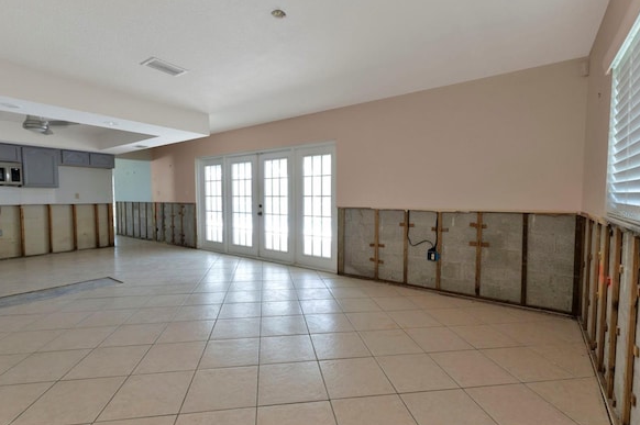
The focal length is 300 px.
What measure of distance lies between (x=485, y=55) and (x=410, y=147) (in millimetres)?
1334

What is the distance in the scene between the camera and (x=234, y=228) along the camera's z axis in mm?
6522

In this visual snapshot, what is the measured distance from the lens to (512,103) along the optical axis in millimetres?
3420

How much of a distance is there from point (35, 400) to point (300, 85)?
3.71 m

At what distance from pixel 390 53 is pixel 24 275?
20.7 feet

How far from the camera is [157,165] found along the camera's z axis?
7885mm

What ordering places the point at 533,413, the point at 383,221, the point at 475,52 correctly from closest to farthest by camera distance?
the point at 533,413, the point at 475,52, the point at 383,221

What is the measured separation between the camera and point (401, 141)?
418 centimetres

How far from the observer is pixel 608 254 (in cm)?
213

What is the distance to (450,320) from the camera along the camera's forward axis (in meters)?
3.10

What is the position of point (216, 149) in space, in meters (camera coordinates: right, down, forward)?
(-2.33, -1.40, 6.58)

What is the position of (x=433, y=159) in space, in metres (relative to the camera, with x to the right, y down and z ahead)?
(1.47, -0.68, 3.94)

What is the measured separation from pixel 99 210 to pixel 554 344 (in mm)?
8886

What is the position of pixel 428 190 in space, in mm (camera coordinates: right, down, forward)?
(1424, -290, 4004)

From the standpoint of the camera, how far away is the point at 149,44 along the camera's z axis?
2.68m

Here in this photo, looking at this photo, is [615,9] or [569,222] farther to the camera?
[569,222]

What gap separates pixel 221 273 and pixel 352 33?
3.92 metres

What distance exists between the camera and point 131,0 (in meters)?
2.07

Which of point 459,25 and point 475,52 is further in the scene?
point 475,52

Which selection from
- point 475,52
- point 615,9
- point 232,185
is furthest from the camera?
point 232,185

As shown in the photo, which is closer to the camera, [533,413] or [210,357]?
[533,413]

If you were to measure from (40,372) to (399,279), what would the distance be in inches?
151

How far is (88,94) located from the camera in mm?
3656
